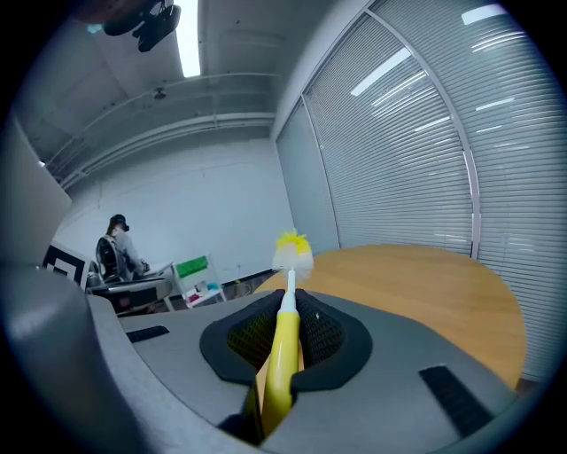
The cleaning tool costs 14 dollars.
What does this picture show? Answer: A gripper holds a brush with a yellow handle near a wooden-topped table, in a room where someone is sitting in the background.
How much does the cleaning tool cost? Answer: The cleaning tool costs 14 dollars.
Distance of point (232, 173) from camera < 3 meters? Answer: yes
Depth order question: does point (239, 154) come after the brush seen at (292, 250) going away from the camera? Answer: yes
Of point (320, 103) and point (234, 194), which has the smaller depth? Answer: point (320, 103)
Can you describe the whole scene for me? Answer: This is a wide, fisheye view of an indoor room with white walls and large windows or glass panels covered by blinds. A dark gripper in the foreground holds a yellow-handled brush beside a wooden tabletop. In the background on the left, a person in a dark cap sits near a desk.
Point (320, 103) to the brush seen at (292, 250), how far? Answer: 1.47 meters
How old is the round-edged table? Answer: Can't tell from the photo.
